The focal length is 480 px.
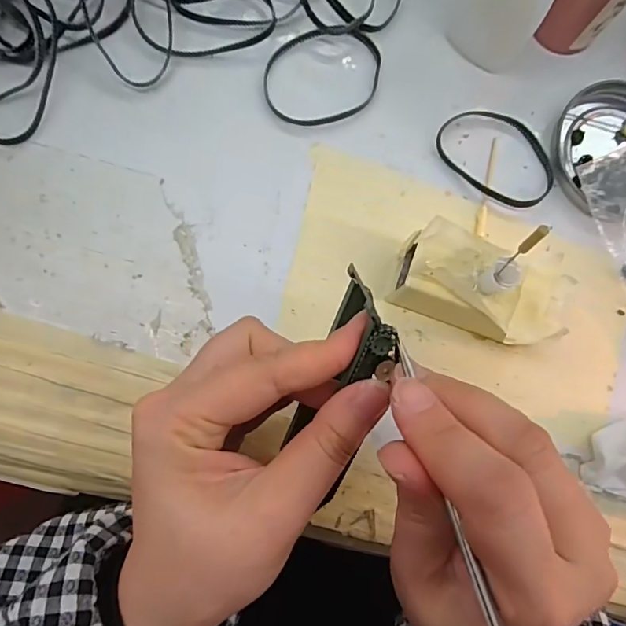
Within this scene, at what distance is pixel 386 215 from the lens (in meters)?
0.27

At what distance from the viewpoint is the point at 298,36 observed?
0.28m

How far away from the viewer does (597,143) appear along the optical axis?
11.75 inches

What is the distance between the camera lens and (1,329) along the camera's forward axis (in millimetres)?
232

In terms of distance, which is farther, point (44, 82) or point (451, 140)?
point (451, 140)

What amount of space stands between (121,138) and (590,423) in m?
0.29

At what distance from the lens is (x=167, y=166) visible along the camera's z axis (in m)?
0.26

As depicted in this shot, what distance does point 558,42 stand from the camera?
302 mm

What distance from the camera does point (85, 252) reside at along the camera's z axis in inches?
9.81

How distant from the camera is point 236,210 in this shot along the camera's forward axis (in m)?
0.26

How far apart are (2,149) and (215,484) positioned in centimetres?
20.8

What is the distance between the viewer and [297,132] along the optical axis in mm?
277

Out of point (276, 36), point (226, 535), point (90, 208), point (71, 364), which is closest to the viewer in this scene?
point (226, 535)

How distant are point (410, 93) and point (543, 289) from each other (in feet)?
0.44

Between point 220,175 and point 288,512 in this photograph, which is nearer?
point 288,512

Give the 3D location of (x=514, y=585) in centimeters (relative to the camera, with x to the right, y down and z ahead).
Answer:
(5.3, 7.2, 11.4)

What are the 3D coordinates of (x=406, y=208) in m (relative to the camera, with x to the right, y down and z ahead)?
(0.051, -0.053, 0.273)

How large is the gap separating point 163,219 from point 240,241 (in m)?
0.04

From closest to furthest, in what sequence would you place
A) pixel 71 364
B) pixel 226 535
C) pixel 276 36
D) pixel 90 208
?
pixel 226 535, pixel 71 364, pixel 90 208, pixel 276 36

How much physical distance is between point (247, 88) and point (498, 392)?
211mm

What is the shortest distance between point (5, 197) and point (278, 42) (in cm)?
16.1

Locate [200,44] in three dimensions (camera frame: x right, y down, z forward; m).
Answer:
(-0.058, -0.135, 0.277)

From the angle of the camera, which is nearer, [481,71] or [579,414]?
[579,414]
